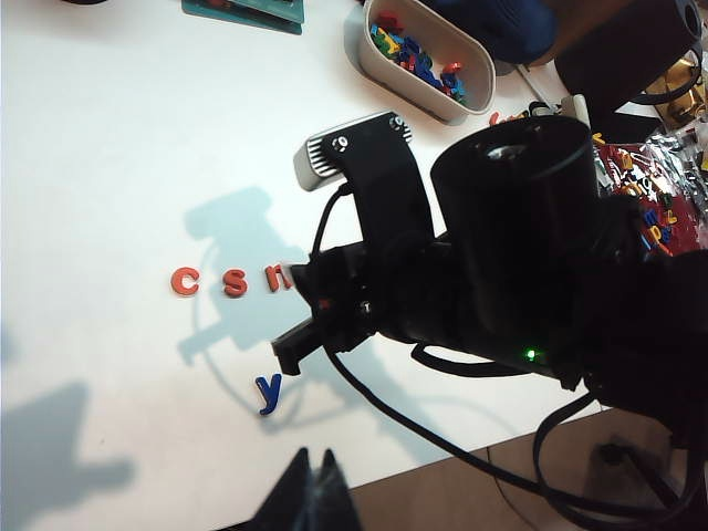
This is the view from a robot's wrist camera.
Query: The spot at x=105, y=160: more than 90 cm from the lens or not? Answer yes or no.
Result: No
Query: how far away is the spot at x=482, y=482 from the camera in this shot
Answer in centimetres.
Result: Around 143 cm
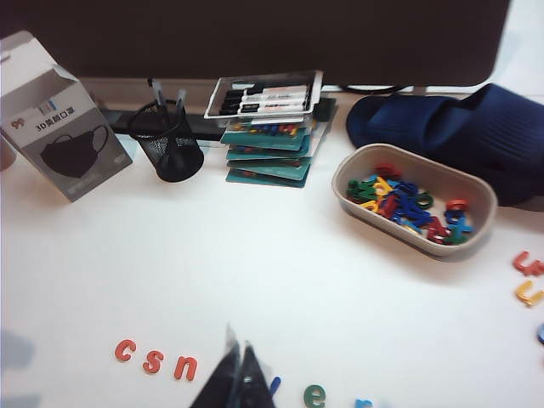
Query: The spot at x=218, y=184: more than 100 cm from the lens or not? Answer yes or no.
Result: No
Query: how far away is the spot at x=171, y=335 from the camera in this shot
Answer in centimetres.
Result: Around 47 cm
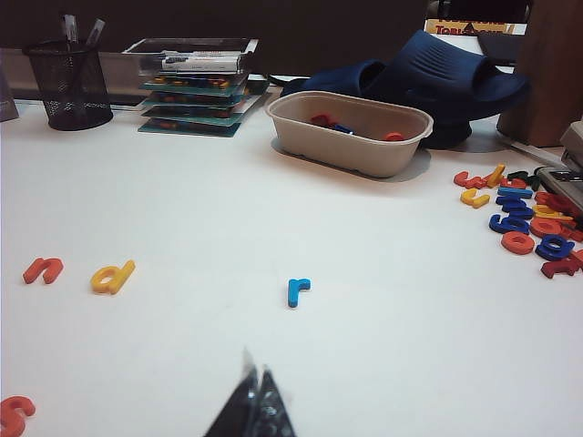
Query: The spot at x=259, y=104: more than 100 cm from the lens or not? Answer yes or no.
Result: No
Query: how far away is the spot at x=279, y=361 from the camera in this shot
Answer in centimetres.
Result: Around 26 cm
